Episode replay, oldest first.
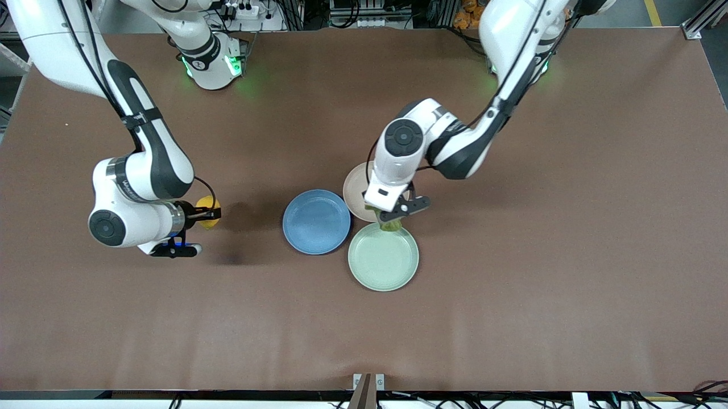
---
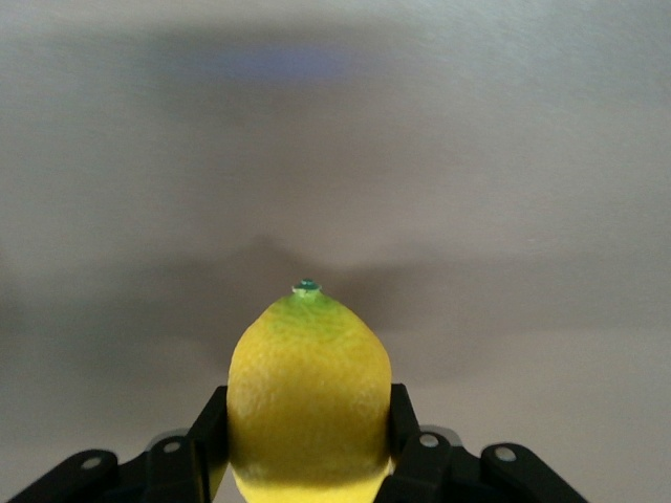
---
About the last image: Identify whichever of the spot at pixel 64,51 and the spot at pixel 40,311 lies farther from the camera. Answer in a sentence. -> It would be the spot at pixel 40,311.
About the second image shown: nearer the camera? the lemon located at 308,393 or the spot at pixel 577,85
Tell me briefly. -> Looks like the lemon located at 308,393.
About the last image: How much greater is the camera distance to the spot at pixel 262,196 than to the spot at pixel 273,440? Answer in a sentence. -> It's 0.056 m farther away.
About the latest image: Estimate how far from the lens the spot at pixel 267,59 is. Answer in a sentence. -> I'd estimate 0.157 m.
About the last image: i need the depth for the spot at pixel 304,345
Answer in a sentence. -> I'd say 0.139 m.
